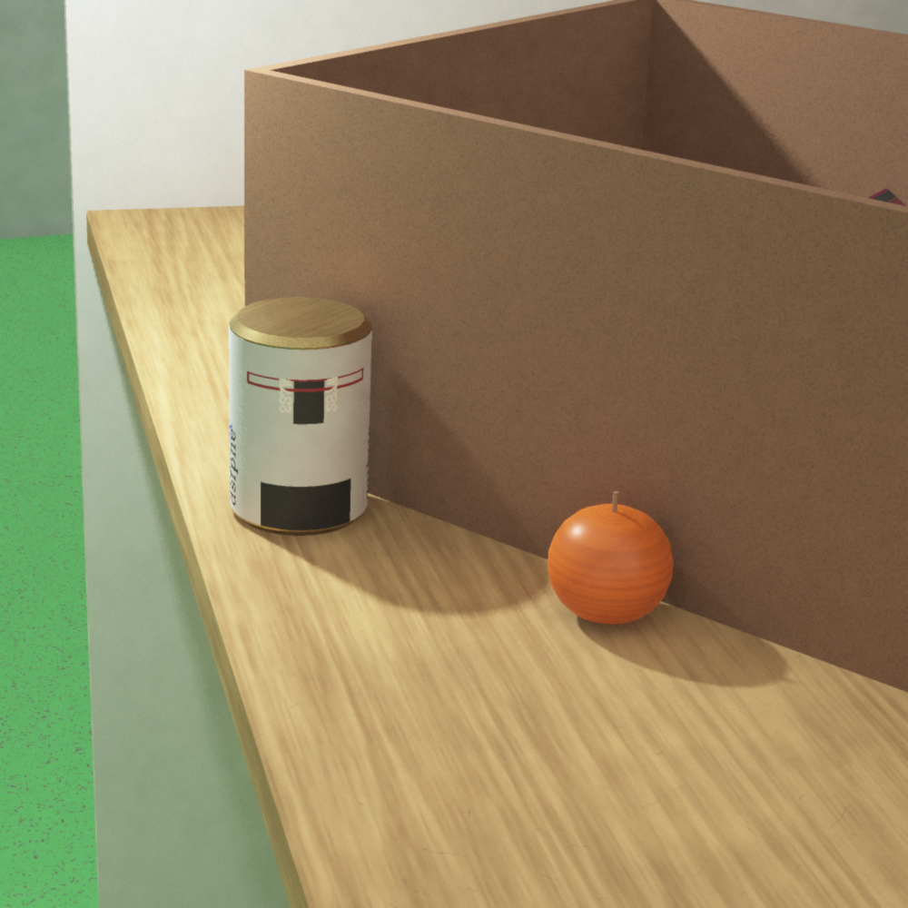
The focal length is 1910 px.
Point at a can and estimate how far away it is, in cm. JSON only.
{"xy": [299, 414], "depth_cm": 97.2}
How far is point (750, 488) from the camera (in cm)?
89.8
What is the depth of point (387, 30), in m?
1.566
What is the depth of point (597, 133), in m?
1.298
